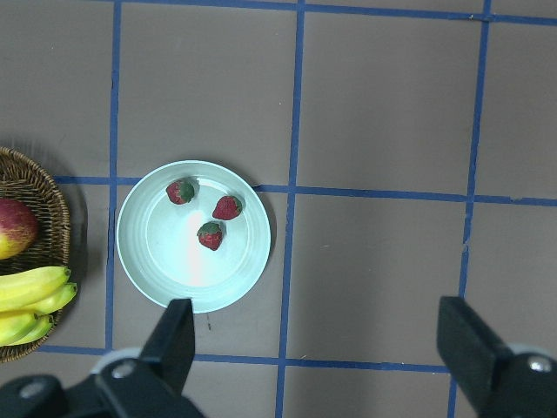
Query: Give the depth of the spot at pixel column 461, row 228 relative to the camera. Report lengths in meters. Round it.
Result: The spot at pixel column 461, row 228 sits 0.55 m from the camera.
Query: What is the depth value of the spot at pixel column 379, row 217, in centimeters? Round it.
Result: The camera sees the spot at pixel column 379, row 217 at a depth of 55 cm.
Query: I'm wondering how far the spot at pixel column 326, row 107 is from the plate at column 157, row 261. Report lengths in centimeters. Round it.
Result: As the crow flies, the plate at column 157, row 261 to the spot at pixel column 326, row 107 is 31 cm.
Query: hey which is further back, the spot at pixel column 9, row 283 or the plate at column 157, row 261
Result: Of the pair the spot at pixel column 9, row 283 and the plate at column 157, row 261, the one farther out is the plate at column 157, row 261.
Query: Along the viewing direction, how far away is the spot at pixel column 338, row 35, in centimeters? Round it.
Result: The camera is separated from the spot at pixel column 338, row 35 by 53 cm.
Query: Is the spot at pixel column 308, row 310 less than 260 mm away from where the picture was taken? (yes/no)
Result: no
